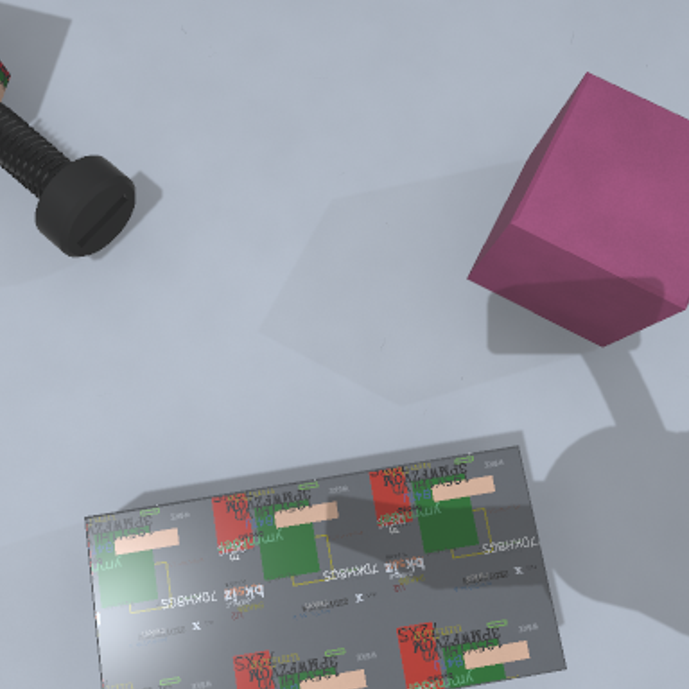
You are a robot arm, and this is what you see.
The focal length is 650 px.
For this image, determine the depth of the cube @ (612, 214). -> Depth: 21.3 centimeters.
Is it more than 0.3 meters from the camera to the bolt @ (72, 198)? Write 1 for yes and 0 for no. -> 0
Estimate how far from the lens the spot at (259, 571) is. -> Maybe 20.7 centimeters.
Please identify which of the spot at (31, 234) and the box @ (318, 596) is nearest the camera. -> That would be the box @ (318, 596).
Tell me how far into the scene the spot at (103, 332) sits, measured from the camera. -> About 25.7 centimeters from the camera.
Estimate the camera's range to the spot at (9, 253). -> It's roughly 26.1 centimeters from the lens.
